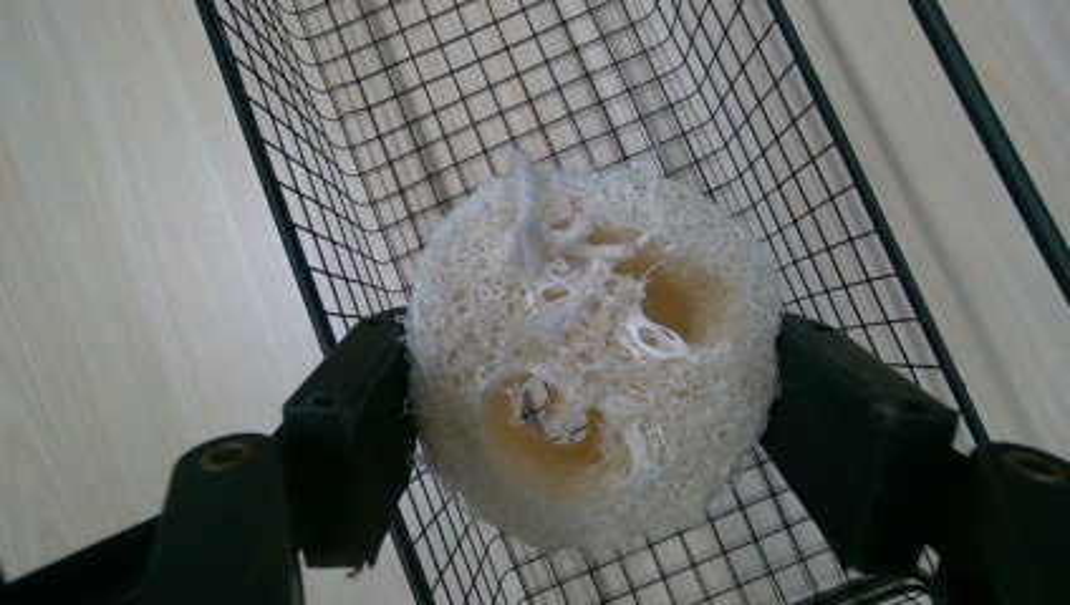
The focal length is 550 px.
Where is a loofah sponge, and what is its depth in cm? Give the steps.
Location: (591, 318)
Opposite edges: (564, 546), (618, 169)
Size in pixels = √((618 − 564)² + (546 − 169)²) = 381 px
Real size ≈ 5.0 cm
Distance from the camera = focal length × real size / size in pixels = 550 × 5.0 / 381 = 7.2 cm
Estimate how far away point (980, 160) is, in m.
0.212
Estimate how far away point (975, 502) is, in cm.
6.0
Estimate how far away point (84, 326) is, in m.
0.232
